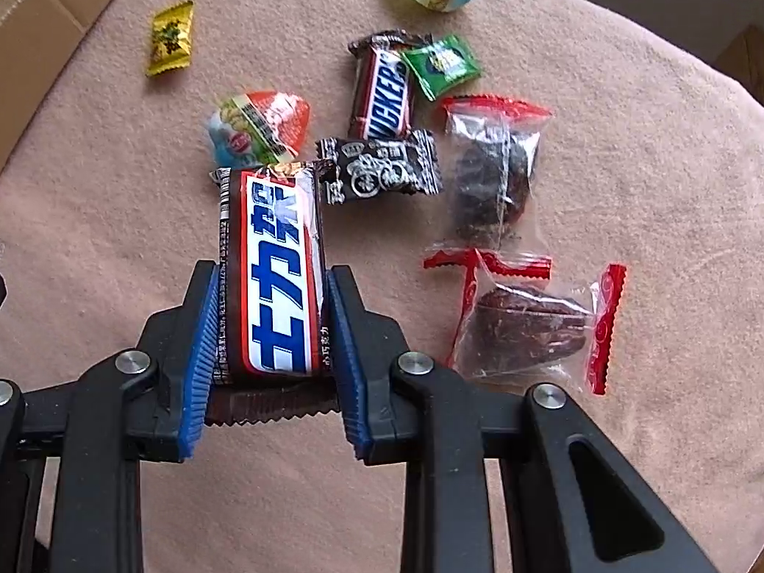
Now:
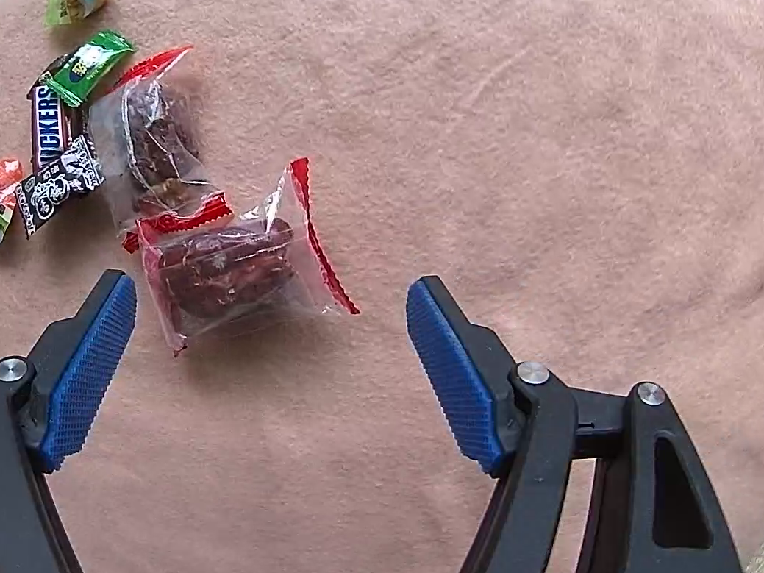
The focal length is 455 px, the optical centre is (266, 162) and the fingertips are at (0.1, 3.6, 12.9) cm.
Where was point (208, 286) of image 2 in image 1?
[529, 339]
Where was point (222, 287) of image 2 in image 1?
[539, 343]
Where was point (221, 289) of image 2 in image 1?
[538, 344]
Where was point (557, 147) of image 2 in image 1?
[721, 326]
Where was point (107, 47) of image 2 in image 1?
[463, 58]
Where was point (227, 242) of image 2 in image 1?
[565, 310]
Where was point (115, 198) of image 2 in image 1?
[435, 210]
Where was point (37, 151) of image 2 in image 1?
[365, 117]
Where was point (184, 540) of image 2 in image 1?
[309, 548]
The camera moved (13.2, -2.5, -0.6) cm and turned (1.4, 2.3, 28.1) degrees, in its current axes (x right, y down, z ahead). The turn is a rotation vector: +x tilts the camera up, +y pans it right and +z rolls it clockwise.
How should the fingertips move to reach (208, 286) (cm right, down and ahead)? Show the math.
Same point in image 1: (529, 339)
Lens distortion: too large to triangulate
Depth by eye ≈ 14.8 cm
Right of the camera ≈ -2.0 cm
Down from the camera ≈ 4.2 cm
From the fingertips = (right, down, depth) - fingertips = (-2.0, 4.2, 14.8) - (0.1, 3.6, 12.9) = (-2.1, 0.6, 1.9) cm
Between the fingers? no
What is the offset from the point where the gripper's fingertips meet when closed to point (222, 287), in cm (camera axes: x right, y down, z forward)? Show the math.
Same point in image 1: (539, 343)
Lens distortion: too large to triangulate
Depth by eye ≈ 14.6 cm
Right of the camera = (x - centre x) * depth / focal length = (222 - 266) * 14.6 / 455 = -1.4 cm
Down from the camera = (y - centre y) * depth / focal length = (287 - 162) * 14.6 / 455 = 4.0 cm
From the fingertips = (right, down, depth) - fingertips = (-1.4, 4.0, 14.6) - (0.1, 3.6, 12.9) = (-1.5, 0.4, 1.7) cm
Between the fingers? no
